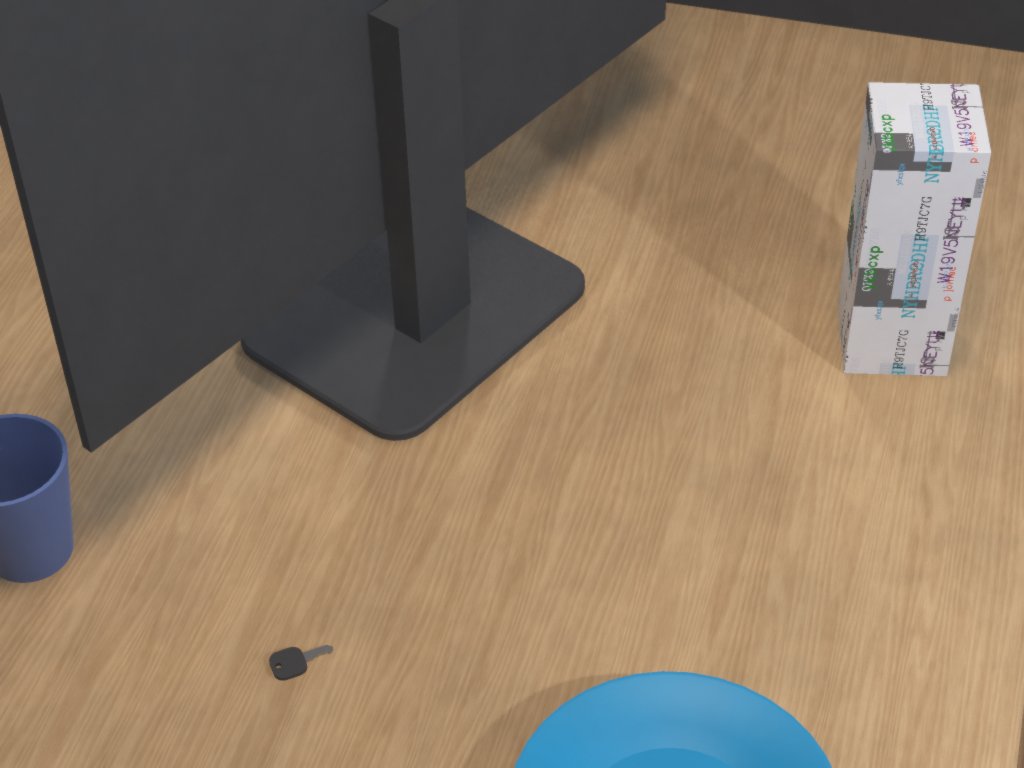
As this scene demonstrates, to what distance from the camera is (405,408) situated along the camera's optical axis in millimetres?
1340

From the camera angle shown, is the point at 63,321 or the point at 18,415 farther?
the point at 18,415

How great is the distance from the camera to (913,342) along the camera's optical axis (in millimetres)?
1344

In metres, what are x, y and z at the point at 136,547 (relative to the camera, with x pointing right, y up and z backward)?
(-0.246, -0.107, -1.268)

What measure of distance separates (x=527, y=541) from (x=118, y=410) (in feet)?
0.909

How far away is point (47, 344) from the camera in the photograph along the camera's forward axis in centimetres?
140.6

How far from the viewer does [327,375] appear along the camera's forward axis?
136.4cm

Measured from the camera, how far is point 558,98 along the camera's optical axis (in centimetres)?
143.3

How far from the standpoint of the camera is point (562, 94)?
143.5cm

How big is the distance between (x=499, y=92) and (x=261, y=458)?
12.09 inches

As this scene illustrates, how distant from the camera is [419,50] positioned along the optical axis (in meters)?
1.222

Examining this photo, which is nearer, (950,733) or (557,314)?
(950,733)

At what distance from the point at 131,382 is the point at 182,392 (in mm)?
180

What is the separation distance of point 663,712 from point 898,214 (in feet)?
1.195

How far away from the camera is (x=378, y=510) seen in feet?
4.222

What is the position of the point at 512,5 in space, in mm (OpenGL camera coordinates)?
(0, 260, -1330)

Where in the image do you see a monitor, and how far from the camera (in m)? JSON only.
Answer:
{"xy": [283, 180], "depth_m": 1.217}

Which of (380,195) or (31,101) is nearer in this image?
(31,101)
